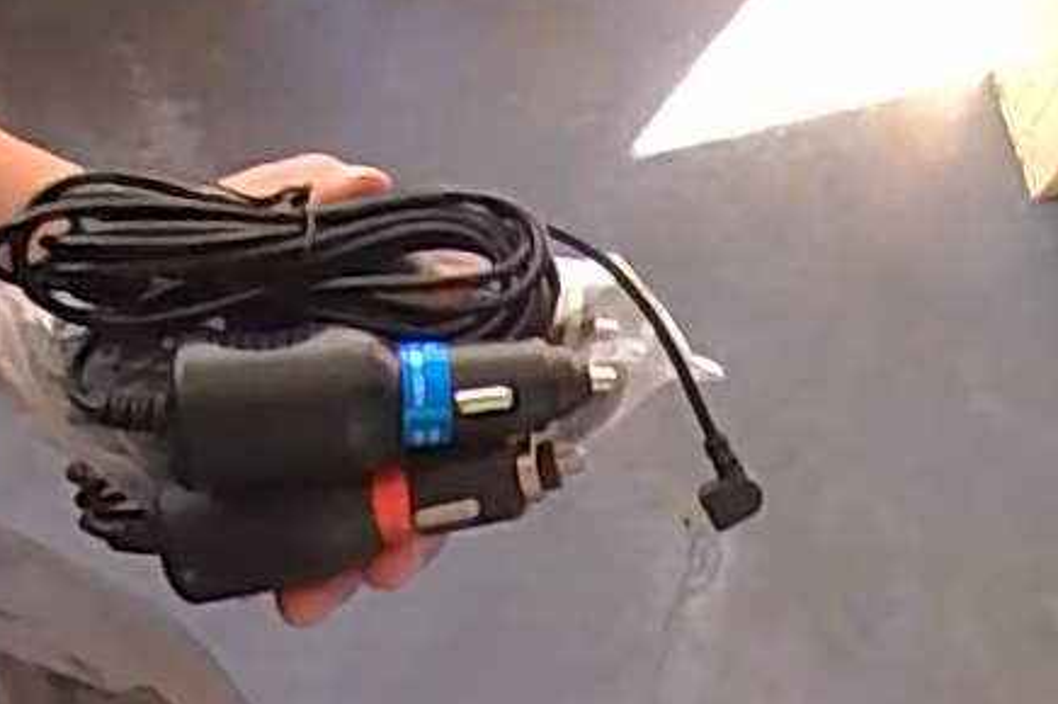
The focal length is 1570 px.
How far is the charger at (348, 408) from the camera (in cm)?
31.6
